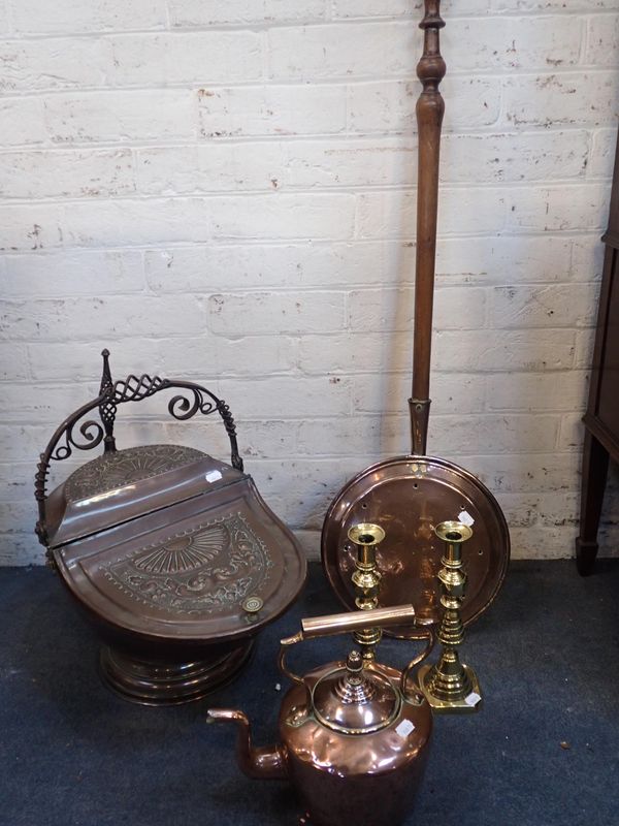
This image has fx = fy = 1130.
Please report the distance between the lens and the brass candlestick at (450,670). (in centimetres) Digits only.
160.6
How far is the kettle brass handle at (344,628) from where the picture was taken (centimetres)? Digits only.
137.8
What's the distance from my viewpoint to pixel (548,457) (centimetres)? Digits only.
191.1
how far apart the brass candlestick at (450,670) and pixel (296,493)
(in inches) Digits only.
18.6
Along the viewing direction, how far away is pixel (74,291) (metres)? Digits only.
1.816
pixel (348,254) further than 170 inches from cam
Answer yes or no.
No.
